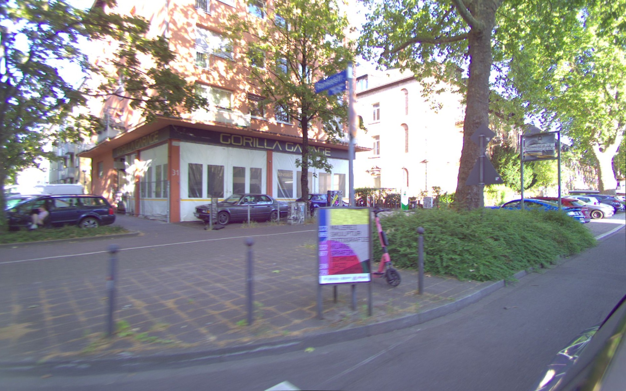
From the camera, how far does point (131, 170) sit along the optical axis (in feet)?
68.5

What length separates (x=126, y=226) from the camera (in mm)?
13997

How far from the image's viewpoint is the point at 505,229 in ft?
22.9

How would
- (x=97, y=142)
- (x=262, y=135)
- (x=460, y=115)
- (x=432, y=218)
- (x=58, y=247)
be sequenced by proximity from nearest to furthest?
(x=432, y=218) → (x=58, y=247) → (x=262, y=135) → (x=97, y=142) → (x=460, y=115)

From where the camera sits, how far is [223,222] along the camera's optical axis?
1453cm

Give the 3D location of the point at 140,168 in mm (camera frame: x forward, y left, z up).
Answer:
(19377, 10070, 1349)

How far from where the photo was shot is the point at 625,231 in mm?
14137

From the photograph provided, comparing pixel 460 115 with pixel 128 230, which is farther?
pixel 460 115

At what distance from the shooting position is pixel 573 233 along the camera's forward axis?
30.4ft

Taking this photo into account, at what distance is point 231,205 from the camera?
48.6ft

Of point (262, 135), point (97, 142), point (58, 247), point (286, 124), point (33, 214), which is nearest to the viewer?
point (58, 247)

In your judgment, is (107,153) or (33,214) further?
(107,153)

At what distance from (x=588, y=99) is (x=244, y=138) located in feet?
93.3

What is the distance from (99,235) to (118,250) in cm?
306

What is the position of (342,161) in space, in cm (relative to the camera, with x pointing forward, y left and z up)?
(2331, -243, 207)

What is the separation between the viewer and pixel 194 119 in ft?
49.6

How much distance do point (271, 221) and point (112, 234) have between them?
249 inches

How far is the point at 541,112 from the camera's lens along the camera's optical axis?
114 ft

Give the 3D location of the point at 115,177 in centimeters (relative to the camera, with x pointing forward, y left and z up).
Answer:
(2349, 1401, 97)

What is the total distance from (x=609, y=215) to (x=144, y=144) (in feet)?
104

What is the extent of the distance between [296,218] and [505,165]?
32.2m

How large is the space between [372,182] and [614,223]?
21097 millimetres

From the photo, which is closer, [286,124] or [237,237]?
[237,237]
